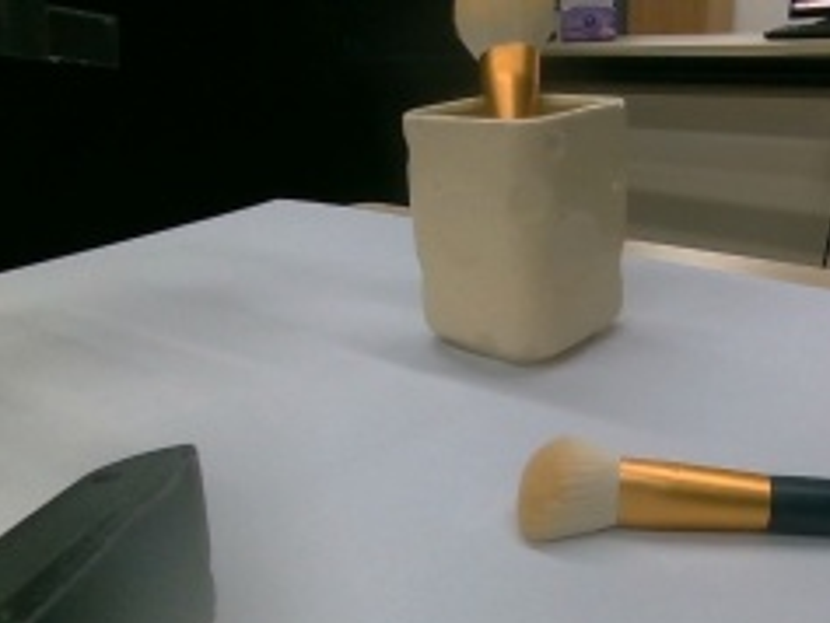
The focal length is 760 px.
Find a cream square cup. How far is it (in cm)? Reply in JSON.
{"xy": [513, 180], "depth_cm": 30.7}
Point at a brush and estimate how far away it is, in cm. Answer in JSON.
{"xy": [590, 491], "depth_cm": 23.3}
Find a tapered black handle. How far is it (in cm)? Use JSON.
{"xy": [824, 505], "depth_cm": 22.9}
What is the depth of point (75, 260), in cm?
57.1
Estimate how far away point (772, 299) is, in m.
0.413
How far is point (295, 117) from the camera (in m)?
1.252
